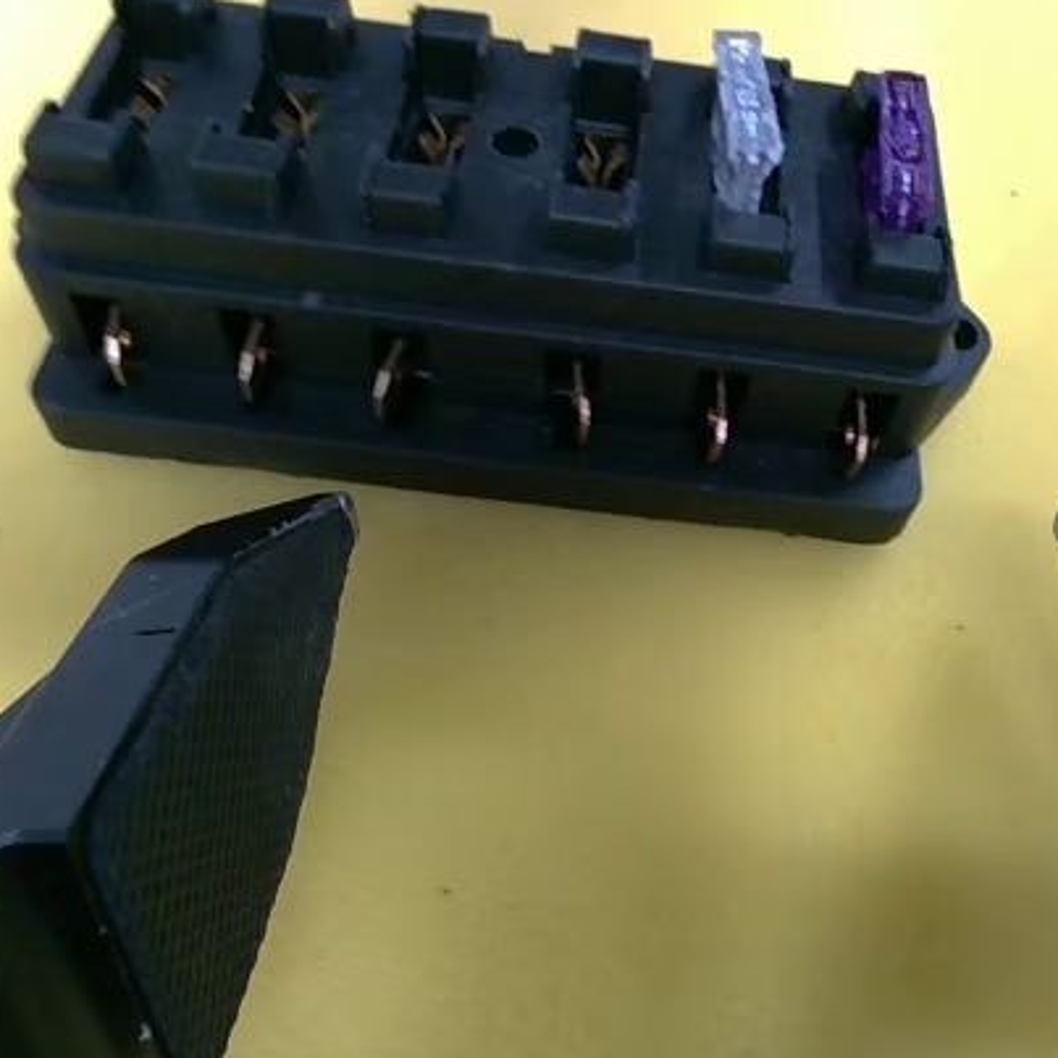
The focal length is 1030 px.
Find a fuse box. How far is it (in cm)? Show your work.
Pixel: (494, 266)
Endpoints: (13, 194), (969, 311)
Apparent size = sqrt((969 - 13)**2 + (311 - 194)**2) = 963 px
Real size ~ 8.9 cm
Distance = focal length * real size / apparent size = 1030 * 8.9 / 963 = 9.5 cm
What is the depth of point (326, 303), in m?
0.097
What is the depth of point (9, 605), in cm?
10.0
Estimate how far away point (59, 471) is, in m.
0.109
